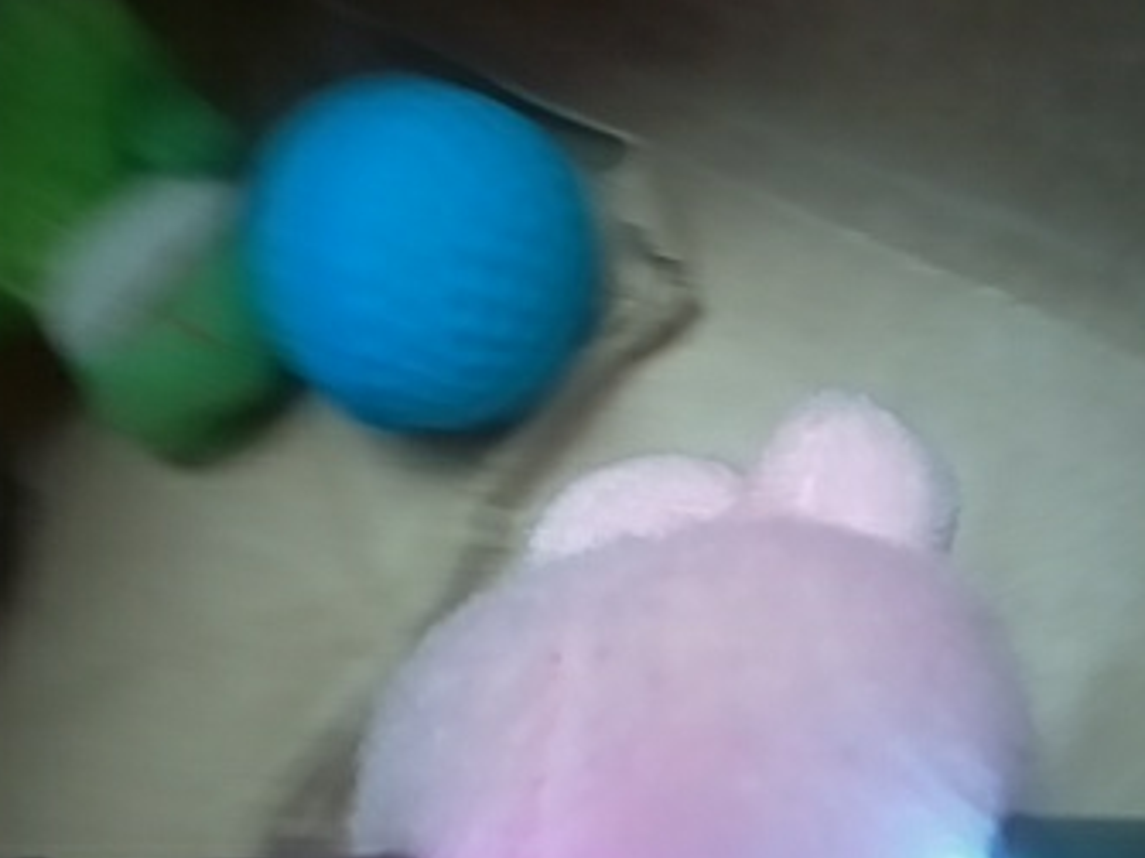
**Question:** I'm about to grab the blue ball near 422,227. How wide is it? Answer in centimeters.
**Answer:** It measures about 3.9 cm.

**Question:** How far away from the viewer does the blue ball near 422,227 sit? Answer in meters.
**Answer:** I'd say 0.119 m.

